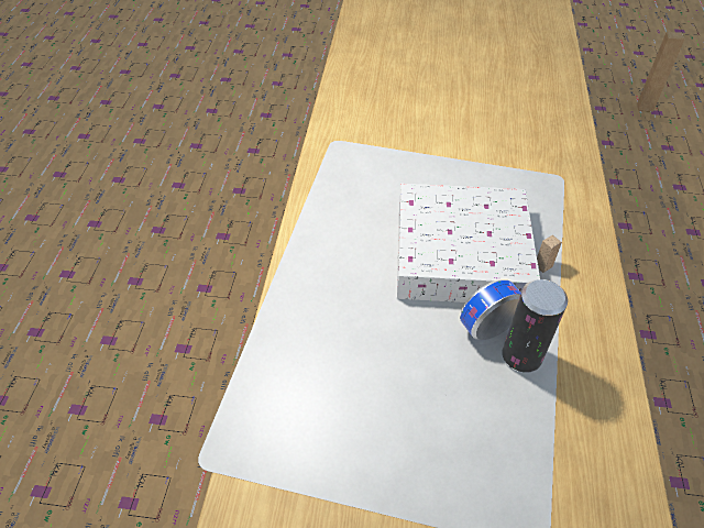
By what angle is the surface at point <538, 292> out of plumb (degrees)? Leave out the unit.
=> 90
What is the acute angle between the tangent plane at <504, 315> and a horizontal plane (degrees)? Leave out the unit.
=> 90
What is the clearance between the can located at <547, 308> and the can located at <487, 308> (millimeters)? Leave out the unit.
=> 14
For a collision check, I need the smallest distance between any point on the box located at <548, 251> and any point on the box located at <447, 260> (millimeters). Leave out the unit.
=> 11
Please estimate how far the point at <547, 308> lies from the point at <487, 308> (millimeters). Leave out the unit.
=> 88
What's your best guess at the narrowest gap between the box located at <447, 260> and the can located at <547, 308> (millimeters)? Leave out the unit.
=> 58
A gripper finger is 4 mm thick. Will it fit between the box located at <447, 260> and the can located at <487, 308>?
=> Yes
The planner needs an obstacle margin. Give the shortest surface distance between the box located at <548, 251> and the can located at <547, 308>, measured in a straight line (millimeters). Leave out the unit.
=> 127
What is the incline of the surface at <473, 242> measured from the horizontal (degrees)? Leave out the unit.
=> 0
